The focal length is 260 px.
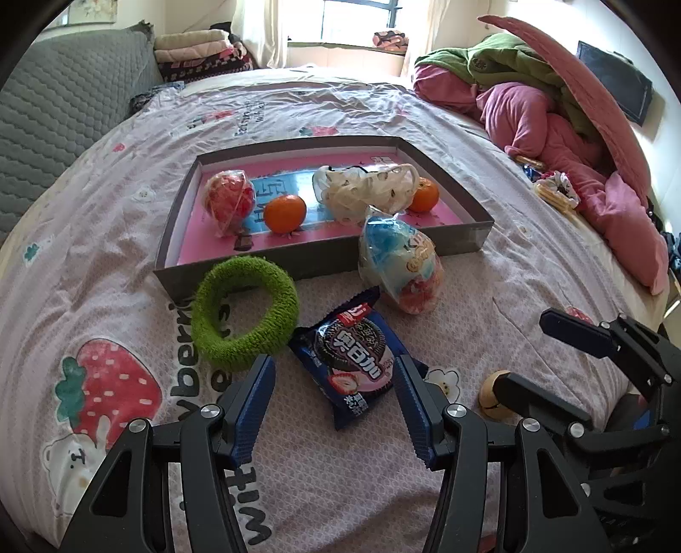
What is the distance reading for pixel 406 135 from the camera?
439 millimetres

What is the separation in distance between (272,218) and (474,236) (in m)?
0.189

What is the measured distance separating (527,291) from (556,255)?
133 millimetres

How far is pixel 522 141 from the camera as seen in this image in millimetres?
452

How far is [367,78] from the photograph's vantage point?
97.4 centimetres

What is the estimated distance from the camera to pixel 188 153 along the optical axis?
34.0 centimetres

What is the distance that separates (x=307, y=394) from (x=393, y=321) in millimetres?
78

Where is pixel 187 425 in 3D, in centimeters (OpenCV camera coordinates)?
(-4.7, 4.2, 6.6)

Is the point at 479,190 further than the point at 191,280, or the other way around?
the point at 479,190

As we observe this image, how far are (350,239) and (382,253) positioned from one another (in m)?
0.037

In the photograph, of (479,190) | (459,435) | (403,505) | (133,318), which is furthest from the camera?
(479,190)

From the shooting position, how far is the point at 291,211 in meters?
0.214

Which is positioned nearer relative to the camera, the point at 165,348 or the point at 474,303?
the point at 165,348

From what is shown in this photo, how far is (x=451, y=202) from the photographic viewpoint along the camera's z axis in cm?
27.4

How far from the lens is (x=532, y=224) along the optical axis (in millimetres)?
302

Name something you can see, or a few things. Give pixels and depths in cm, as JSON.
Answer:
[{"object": "red wrapped ball", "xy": [228, 200], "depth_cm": 20.2}]

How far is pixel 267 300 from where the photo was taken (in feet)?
0.620

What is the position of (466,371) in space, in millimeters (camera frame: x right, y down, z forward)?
(94, 57, 166)
